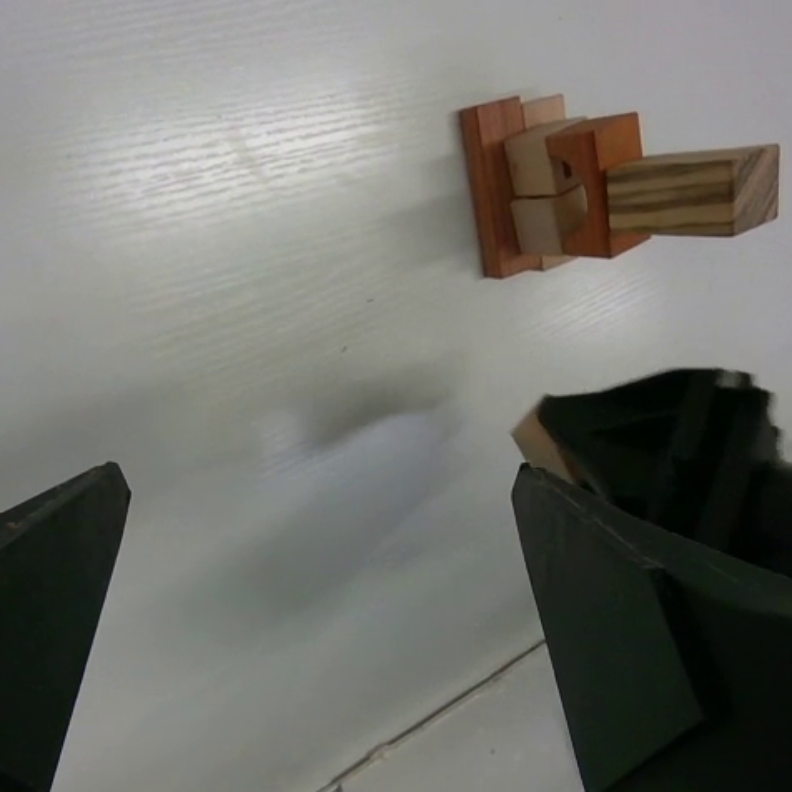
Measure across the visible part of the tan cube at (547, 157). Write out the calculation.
Actual size: about 3.3 cm
Opposite edges: (542, 125), (554, 194)
Size in the image = sqrt((554 - 542)^2 + (194 - 125)^2) = 70 px
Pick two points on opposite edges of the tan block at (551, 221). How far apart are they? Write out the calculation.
Actual size: about 2.9 cm
Opposite edges: (547, 196), (558, 253)
Size in the image = sqrt((558 - 547)^2 + (253 - 196)^2) = 58 px
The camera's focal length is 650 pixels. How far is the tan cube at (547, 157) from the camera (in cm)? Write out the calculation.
Distance = focal length * actual size / size in the image = 650 * 3.3 / 70 = 30.6 cm
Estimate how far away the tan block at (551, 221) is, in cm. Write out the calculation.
Distance = focal length * actual size / size in the image = 650 * 2.9 / 58 = 32.5 cm
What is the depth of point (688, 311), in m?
0.455
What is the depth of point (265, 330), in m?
0.309
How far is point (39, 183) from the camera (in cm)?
25.1
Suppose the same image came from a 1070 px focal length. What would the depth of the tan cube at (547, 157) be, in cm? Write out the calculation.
Distance = focal length * actual size / size in the image = 1070 * 3.3 / 70 = 50.4 cm
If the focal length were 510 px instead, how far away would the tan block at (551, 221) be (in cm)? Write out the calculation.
Distance = focal length * actual size / size in the image = 510 * 2.9 / 58 = 25.5 cm
